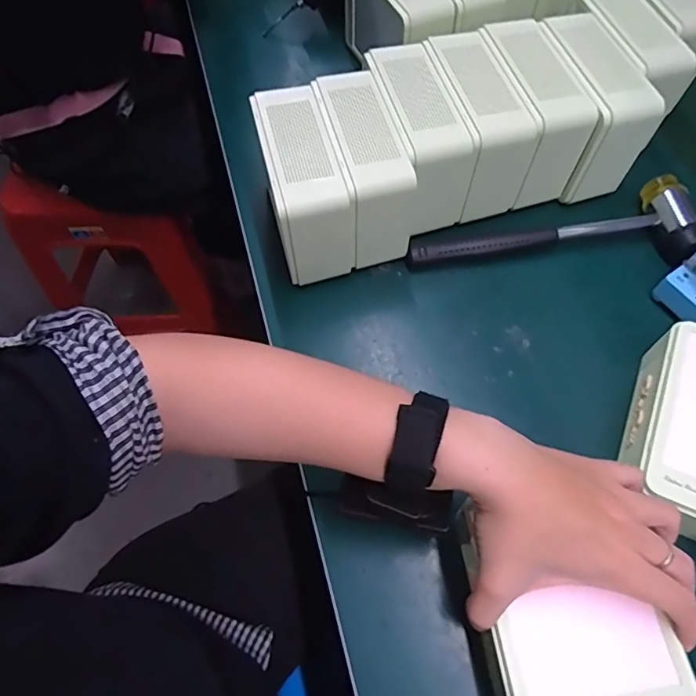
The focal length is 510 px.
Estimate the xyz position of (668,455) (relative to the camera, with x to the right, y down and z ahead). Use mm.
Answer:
(210, 71, 333)

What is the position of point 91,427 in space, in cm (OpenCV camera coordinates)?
(-12.0, 3.7, 23.9)

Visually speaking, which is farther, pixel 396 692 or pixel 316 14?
pixel 316 14

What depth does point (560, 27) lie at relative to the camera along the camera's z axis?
458mm

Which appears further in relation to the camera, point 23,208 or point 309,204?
point 23,208

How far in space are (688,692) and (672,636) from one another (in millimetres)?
27

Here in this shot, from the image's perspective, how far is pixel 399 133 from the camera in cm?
40.5

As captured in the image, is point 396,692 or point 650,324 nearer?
point 396,692

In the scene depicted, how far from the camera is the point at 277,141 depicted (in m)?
0.406

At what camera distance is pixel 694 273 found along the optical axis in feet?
1.362

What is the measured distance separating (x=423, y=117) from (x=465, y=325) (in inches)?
6.84

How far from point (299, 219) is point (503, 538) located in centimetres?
25.9

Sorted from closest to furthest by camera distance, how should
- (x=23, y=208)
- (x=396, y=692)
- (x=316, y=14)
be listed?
(x=396, y=692)
(x=316, y=14)
(x=23, y=208)

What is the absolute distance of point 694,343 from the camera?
0.366 metres

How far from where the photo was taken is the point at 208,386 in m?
0.284

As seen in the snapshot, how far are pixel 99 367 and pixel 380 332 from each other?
24.8cm

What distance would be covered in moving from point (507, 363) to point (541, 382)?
0.031 meters

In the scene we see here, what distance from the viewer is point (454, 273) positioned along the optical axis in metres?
0.459

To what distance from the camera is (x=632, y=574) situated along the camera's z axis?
10.85 inches

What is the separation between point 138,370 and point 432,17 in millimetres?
430

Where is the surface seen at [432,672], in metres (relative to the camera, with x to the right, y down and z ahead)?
(0.057, 0.221, 0.347)

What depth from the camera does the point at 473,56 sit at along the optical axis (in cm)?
44.1

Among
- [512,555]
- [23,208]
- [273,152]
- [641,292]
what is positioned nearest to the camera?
[512,555]
